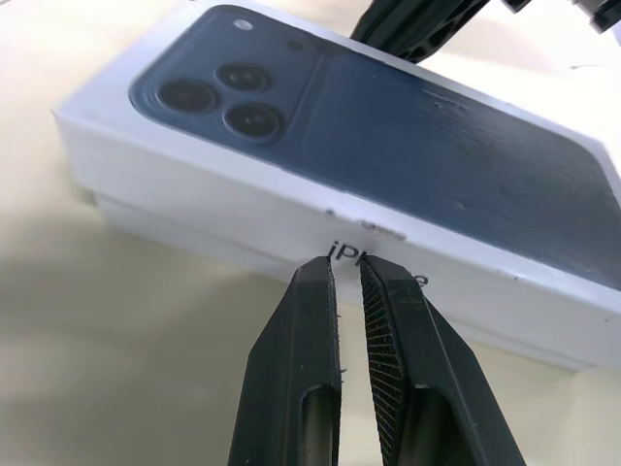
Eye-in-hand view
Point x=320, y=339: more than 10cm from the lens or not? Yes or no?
No
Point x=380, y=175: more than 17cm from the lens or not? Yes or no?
No
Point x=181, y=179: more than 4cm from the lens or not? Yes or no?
Yes
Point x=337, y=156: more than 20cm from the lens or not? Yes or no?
No
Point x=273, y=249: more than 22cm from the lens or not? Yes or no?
No
